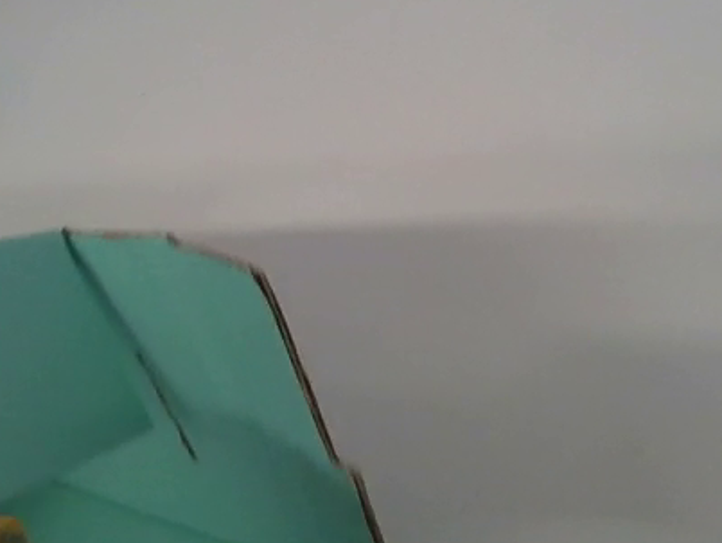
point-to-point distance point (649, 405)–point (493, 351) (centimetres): 6.2
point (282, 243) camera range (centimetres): 34.8
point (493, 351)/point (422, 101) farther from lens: point (422, 101)
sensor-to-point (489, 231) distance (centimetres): 31.2
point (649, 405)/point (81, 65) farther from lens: point (81, 65)
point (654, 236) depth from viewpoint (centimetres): 28.3
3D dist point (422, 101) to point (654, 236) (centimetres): 14.9
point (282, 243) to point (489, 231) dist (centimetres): 10.2
